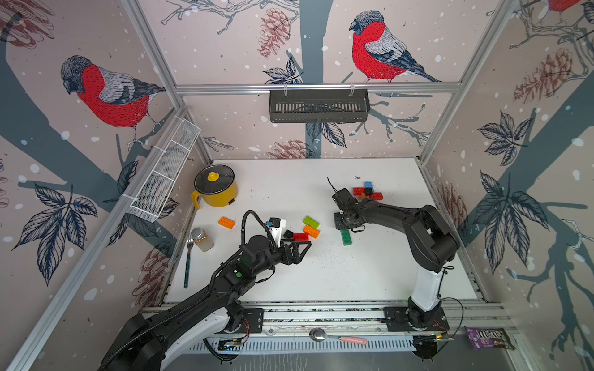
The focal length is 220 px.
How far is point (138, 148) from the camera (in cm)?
78.1
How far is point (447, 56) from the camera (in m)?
0.87
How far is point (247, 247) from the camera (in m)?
0.60
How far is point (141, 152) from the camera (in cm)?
76.8
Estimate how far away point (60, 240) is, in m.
0.53
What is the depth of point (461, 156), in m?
0.94
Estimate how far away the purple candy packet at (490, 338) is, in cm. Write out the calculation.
Endpoints: (469, 338), (510, 339)
Real size ~ 12.6 cm
Apparent size = sqrt((510 - 469)**2 + (339 - 338)**2) = 41 px
Depth = focal length * real size / apparent size = 220 * 12.6 / 41 = 67.6 cm
